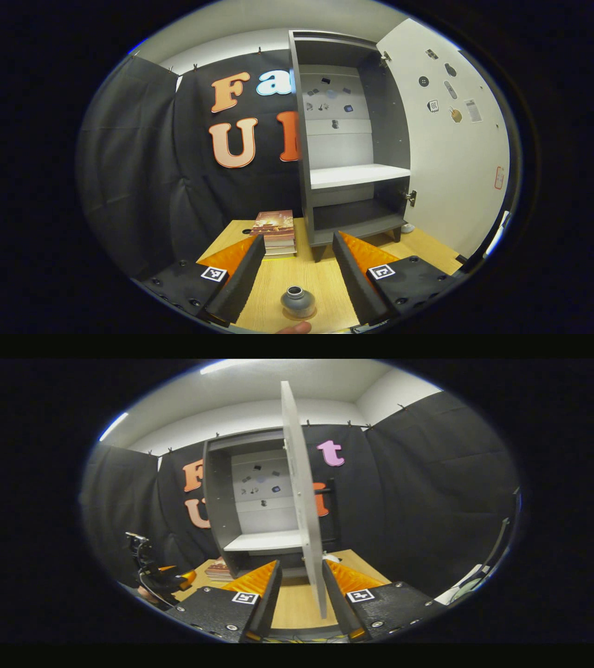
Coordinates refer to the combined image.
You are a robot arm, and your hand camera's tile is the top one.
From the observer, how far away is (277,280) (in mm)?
353

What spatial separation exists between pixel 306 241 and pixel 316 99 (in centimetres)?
76.6

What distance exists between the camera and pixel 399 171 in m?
0.402

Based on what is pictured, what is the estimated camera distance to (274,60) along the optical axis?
2.727 feet

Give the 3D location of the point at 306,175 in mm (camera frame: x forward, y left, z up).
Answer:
(359, -24, -20)

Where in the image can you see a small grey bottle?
(297,300)

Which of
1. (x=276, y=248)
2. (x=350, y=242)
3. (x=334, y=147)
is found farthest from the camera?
(x=334, y=147)

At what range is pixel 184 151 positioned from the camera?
2.667ft

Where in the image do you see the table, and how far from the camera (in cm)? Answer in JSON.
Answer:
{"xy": [287, 273], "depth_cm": 38.5}

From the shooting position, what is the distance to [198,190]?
859mm

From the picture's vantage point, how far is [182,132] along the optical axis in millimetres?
802

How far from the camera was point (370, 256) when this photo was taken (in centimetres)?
8.4

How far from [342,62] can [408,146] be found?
606 millimetres

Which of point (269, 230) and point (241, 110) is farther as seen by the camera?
point (241, 110)

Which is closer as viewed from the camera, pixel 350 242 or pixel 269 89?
pixel 350 242

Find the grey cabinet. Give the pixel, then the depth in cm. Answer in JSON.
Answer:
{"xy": [352, 139], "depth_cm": 66.9}

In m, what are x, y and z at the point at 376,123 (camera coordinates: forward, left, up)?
(0.602, -0.381, 0.248)

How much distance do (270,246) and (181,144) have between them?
3.097ft

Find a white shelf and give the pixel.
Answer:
(358,175)

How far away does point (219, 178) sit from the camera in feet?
2.877

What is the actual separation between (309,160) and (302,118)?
0.350 meters
